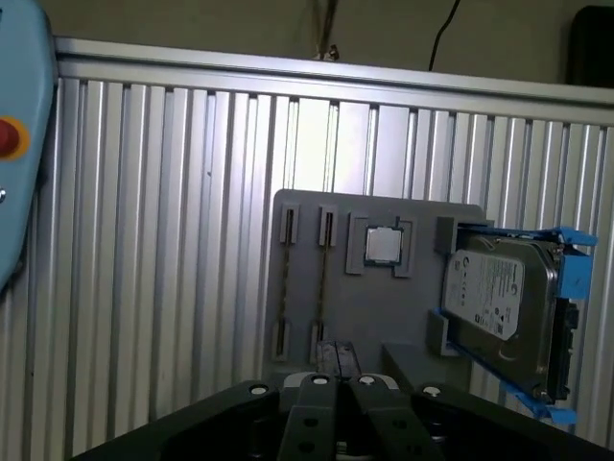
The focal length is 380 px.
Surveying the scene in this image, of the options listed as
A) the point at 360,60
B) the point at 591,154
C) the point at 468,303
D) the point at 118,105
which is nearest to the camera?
the point at 468,303

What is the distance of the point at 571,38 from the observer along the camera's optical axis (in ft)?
3.413

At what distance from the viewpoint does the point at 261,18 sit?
949mm

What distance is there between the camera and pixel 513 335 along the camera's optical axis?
0.258 m

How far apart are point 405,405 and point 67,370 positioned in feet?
1.260

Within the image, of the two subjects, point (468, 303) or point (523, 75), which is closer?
point (468, 303)

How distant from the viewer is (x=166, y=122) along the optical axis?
0.362 metres

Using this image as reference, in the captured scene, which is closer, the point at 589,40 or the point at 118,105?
the point at 118,105

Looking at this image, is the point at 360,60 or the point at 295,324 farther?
the point at 360,60

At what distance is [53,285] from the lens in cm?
36.4

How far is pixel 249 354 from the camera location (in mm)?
374

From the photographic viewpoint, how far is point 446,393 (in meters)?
0.109

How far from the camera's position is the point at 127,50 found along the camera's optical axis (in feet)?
1.152

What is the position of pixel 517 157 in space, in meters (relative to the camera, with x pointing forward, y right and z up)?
(0.379, 0.211, 0.078)

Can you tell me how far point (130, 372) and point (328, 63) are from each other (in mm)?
357

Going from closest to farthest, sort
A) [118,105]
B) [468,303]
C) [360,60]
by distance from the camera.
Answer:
[468,303] → [118,105] → [360,60]

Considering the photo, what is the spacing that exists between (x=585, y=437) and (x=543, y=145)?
1.022 ft

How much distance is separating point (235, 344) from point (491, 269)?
0.798 feet

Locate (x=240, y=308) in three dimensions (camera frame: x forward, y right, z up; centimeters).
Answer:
(37.4, -6.7, -7.3)

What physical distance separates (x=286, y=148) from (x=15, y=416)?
1.220 ft

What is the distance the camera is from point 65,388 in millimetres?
368

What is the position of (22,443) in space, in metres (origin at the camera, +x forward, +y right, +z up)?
(0.369, -0.280, -0.204)

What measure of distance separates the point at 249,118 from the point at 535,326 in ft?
0.955
